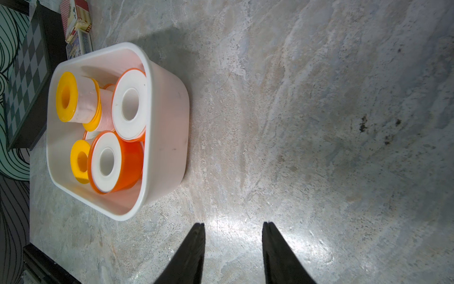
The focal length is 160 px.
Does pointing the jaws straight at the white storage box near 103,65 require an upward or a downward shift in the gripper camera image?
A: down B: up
B: up
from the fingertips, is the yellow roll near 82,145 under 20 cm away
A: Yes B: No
B: No
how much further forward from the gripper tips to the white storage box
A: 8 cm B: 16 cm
B: 16 cm
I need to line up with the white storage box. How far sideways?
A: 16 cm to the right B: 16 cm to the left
B: 16 cm to the left
